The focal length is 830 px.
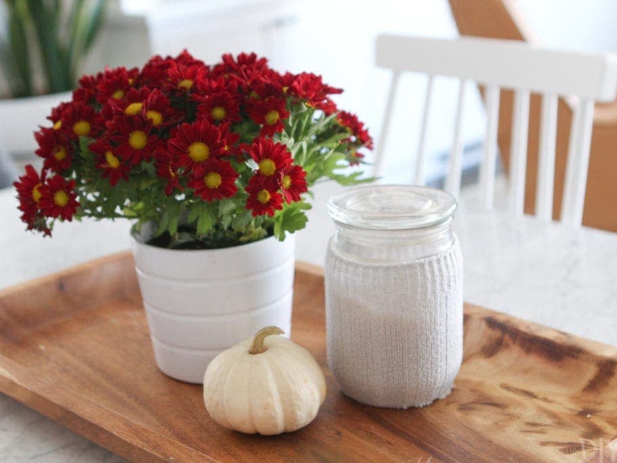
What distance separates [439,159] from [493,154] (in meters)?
2.38

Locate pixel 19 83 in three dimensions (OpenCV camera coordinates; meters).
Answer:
(-0.97, -0.50, 2.79)

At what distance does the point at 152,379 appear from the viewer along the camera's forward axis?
743mm

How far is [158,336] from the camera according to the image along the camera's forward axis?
734mm

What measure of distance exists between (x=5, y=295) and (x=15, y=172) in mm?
1187

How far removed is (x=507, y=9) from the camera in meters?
2.26

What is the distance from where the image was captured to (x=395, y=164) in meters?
3.54

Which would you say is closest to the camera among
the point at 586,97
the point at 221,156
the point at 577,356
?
the point at 221,156

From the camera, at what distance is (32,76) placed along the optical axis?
9.02 ft

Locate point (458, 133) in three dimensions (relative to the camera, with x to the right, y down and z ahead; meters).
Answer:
(0.24, -0.15, 1.30)

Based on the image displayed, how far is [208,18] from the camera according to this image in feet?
9.15

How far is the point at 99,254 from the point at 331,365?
19.2 inches

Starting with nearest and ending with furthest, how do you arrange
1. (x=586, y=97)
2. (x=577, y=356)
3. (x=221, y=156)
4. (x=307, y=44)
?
(x=221, y=156)
(x=577, y=356)
(x=586, y=97)
(x=307, y=44)

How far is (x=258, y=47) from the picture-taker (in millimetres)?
2988

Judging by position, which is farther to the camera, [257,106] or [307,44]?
[307,44]

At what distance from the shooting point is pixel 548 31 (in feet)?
12.6

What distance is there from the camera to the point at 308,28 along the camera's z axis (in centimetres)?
315

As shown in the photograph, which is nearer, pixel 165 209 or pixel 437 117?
pixel 165 209

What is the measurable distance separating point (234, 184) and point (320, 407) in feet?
0.63

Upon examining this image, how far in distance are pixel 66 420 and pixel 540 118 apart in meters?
1.89

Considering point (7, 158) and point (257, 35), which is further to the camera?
point (257, 35)

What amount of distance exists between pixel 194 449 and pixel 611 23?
13.2 feet

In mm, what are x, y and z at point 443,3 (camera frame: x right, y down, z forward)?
(574, -972, 3525)
